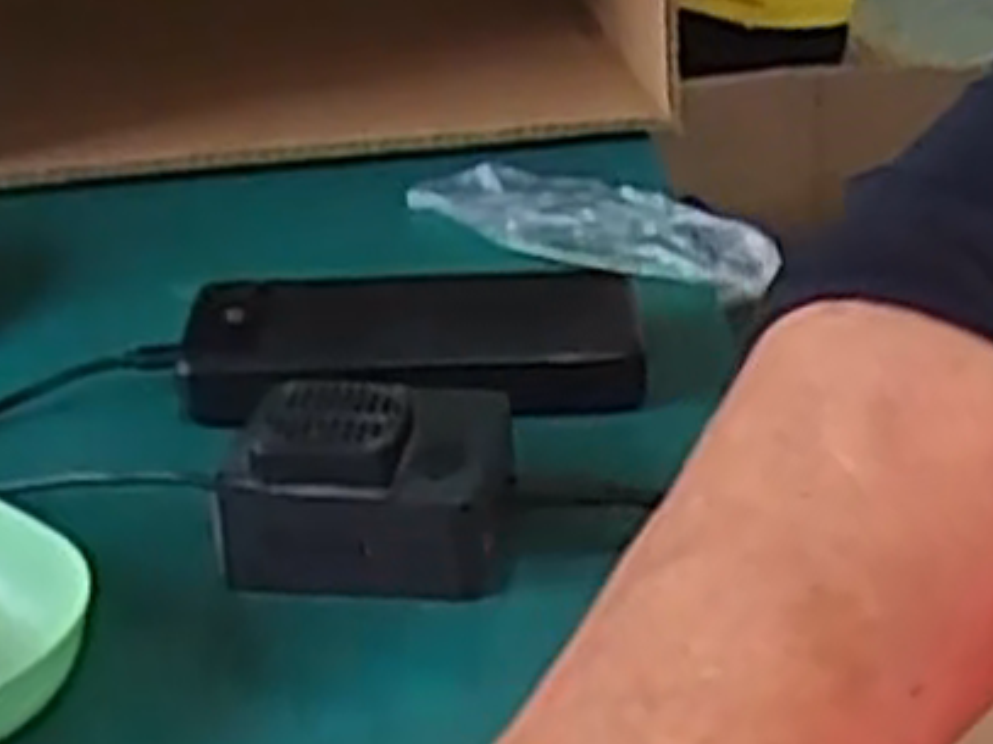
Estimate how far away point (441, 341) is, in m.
0.652
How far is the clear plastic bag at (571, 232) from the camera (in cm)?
78.8
